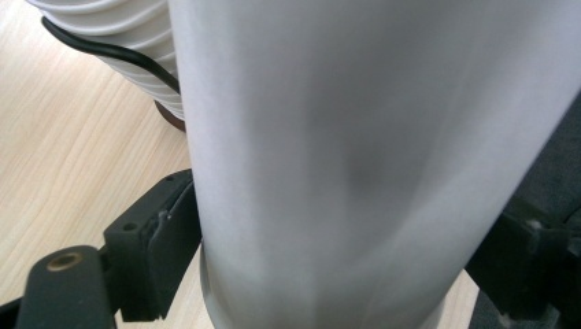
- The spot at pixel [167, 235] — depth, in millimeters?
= 70
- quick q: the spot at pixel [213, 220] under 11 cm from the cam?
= Yep.
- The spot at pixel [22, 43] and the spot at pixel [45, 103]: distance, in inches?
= 3.2
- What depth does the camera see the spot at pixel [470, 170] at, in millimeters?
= 48
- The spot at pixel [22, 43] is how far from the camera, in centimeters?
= 30.7
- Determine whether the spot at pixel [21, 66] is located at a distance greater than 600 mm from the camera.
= Nope.
